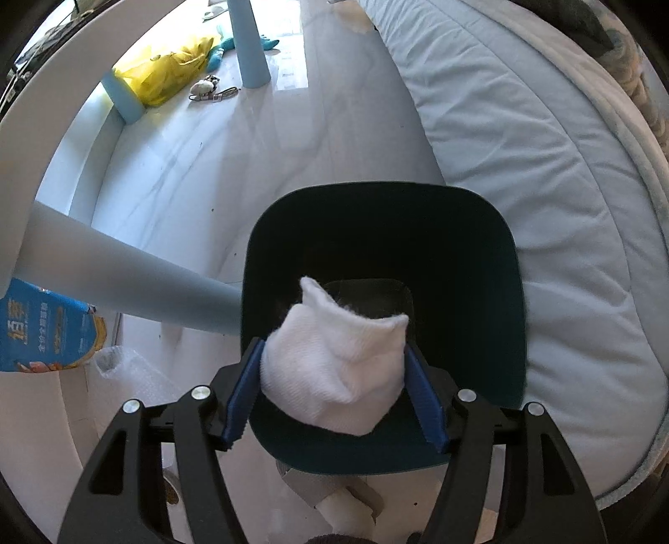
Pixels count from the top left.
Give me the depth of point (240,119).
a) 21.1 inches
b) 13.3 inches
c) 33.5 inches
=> a)
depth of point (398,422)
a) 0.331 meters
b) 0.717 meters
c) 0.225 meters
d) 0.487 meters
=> c)
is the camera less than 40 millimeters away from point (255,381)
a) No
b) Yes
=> a)
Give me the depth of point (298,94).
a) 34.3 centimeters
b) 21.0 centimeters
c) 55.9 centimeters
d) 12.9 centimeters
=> c)
